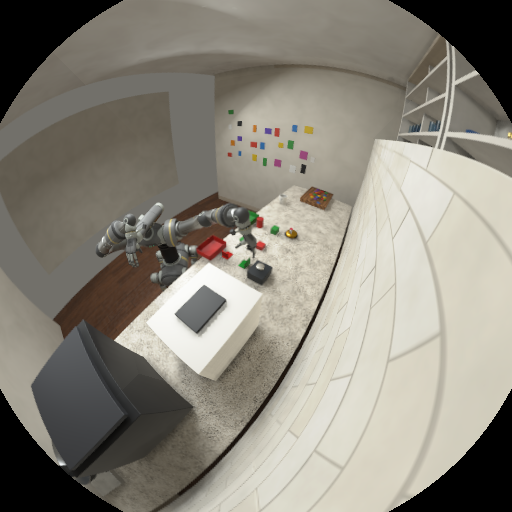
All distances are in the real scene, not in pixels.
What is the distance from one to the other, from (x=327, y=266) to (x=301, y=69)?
2518 mm

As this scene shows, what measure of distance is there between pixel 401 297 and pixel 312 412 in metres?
0.21

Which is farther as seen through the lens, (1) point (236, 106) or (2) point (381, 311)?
(1) point (236, 106)

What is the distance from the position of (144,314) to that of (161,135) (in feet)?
14.24

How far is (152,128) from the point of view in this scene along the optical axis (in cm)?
278.6

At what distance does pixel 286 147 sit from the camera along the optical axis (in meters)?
2.20

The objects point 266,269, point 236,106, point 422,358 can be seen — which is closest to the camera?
point 422,358

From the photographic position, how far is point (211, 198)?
3676 mm

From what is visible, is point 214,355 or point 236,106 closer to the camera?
point 214,355

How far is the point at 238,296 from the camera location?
24.19 inches

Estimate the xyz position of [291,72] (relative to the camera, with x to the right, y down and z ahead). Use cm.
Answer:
(47.6, -245.8, 135.0)

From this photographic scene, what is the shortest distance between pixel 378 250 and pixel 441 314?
0.28 m

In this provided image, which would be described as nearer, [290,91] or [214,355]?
[214,355]

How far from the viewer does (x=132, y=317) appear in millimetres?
1649

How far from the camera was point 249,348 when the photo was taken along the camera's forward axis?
757mm

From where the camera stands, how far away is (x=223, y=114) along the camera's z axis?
228.0cm

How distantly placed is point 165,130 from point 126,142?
1076 millimetres

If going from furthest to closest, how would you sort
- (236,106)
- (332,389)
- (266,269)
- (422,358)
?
(236,106), (266,269), (332,389), (422,358)

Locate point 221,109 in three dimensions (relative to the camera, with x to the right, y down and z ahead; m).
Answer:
(-0.600, -2.549, 2.224)

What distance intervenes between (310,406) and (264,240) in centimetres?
117.2

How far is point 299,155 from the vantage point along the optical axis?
2.18 metres

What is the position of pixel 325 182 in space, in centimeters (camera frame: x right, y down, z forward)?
(100.7, -106.4, 222.4)

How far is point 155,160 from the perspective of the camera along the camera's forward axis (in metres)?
3.36
